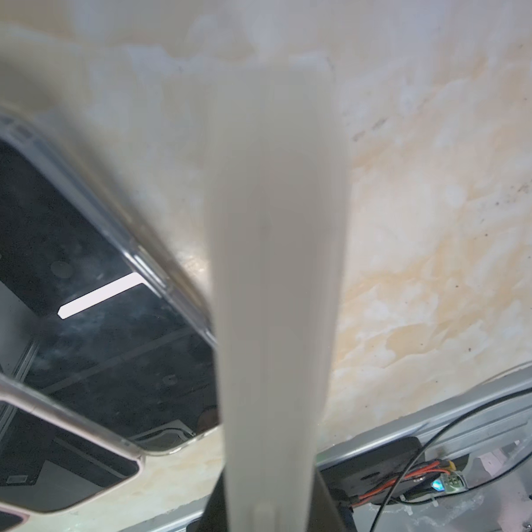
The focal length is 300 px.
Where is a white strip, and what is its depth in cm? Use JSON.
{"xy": [134, 279], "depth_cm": 10.5}
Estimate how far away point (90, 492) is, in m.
0.182
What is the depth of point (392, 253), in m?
0.128
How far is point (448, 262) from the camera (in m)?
0.137
